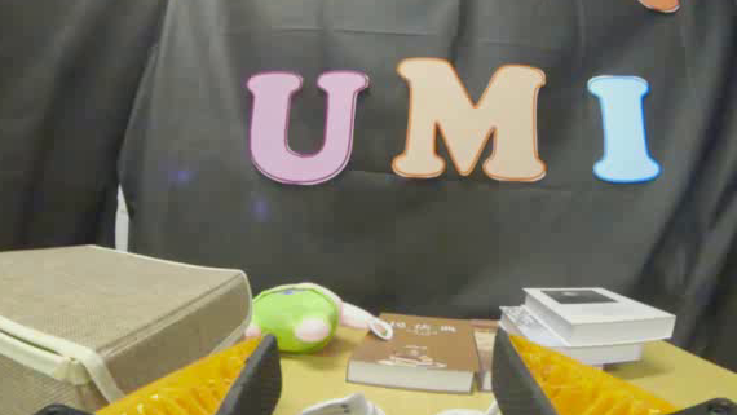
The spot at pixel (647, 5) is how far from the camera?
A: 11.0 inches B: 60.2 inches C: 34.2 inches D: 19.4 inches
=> C
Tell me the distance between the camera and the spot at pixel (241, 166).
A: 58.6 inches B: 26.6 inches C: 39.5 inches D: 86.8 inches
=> C
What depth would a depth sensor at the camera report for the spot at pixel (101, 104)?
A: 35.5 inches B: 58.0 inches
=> A
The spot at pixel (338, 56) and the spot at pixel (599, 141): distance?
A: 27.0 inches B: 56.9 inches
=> A
